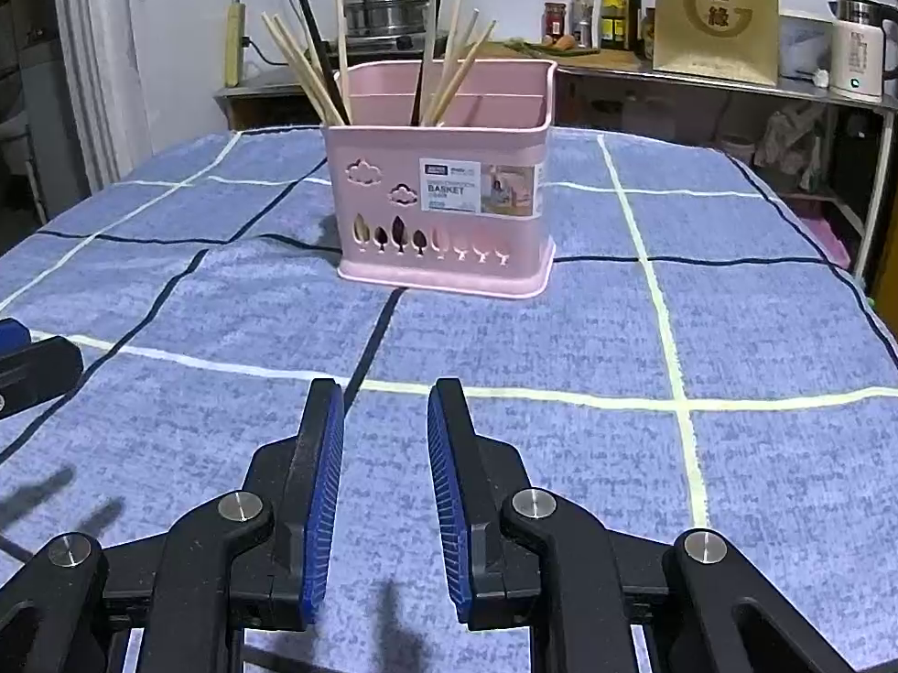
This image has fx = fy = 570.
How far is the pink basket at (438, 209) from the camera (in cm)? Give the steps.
True size ≈ 13.9 cm
Edges: (330, 177), (543, 178)
Size in pixels = sqrt((543 - 330)^2 + (178 - 177)^2) = 213 px
Distance from the camera = focal length * true size / size in pixels = 570 * 13.9 / 213 = 37.2 cm
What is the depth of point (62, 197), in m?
1.864
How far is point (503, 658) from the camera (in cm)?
14.9
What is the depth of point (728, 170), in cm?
53.8
